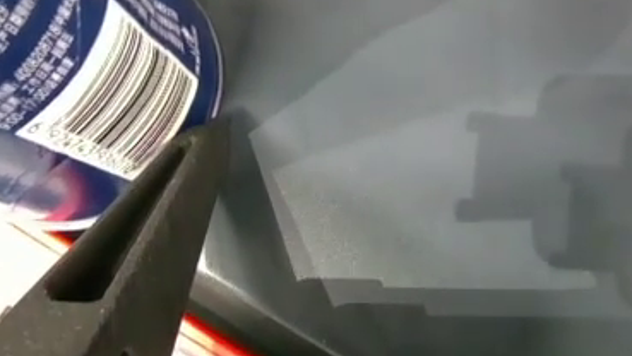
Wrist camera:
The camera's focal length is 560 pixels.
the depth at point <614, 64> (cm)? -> I'd say 12.0 centimetres.
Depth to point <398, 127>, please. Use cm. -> It's roughly 12.4 centimetres from the lens.
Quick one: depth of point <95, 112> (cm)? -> Approximately 10.1 centimetres.
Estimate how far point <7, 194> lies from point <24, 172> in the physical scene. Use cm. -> 0.9 centimetres or so.
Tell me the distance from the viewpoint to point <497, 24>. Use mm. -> Roughly 126 millimetres from the viewpoint.
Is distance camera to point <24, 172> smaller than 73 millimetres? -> No
